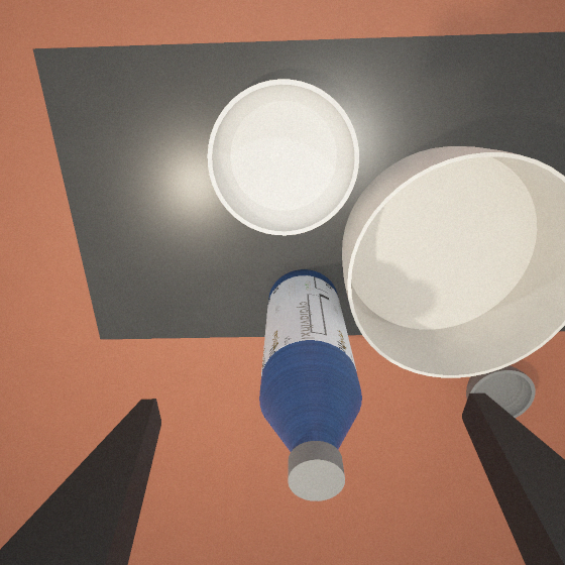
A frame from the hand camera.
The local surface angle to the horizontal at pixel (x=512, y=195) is 0°.
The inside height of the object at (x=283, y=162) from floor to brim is 2.5 centimeters.
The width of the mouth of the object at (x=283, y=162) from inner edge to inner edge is 11.2 centimeters.
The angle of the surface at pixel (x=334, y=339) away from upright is 0°.
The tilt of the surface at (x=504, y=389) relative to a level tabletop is 0°.
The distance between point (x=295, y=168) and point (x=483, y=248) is 18.4 centimeters.
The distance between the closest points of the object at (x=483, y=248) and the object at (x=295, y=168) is 1.1 centimeters.
